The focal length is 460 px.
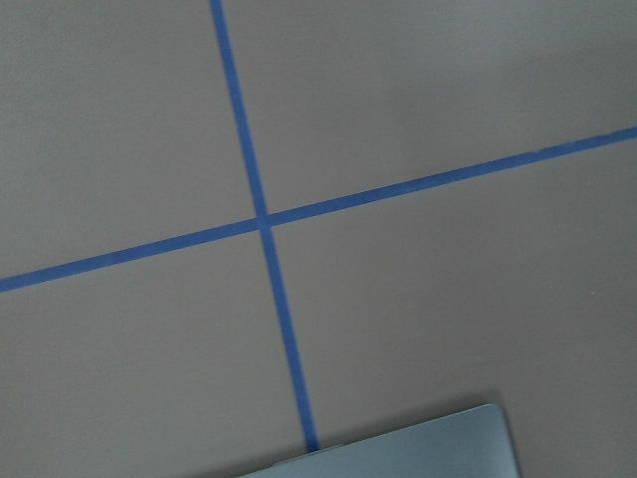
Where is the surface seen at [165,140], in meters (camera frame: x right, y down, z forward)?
(-0.125, -0.082, 0.377)

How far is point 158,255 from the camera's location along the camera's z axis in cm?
37.0

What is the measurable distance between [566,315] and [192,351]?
307mm

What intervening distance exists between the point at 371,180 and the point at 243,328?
159 millimetres

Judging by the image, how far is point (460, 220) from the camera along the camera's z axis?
0.38 metres

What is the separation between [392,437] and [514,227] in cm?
19.7

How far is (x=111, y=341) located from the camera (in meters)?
0.36

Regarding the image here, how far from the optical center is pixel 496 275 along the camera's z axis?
1.254ft

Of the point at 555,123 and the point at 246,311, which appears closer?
the point at 246,311

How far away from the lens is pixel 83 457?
35.5 centimetres

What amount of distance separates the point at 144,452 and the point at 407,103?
1.154ft

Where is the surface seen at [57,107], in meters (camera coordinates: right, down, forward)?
(-0.213, -0.109, 0.375)

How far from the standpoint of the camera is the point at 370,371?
14.61 inches

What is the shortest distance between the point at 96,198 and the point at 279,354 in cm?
19.3

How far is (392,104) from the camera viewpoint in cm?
38.9

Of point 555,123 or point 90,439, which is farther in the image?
point 555,123

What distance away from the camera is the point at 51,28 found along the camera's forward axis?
380 mm

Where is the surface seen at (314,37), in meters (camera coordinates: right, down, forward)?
(-0.004, -0.172, 0.390)

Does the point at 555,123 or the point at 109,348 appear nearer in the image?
the point at 109,348

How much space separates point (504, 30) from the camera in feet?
1.31

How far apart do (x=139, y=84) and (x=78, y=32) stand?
6.8cm
